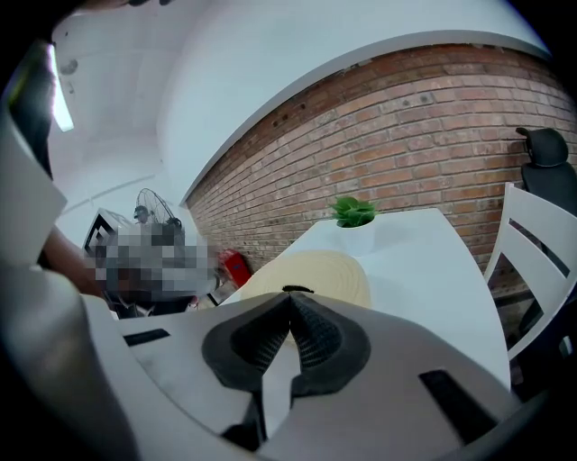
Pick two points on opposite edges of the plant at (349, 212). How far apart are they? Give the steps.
Actual span ≈ 10.9 cm
Endpoints: (334, 212), (375, 212)
Span in pixels = 375 − 334 = 41 px
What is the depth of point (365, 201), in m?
0.606
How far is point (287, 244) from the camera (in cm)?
104.4
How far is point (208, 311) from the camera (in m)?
0.065
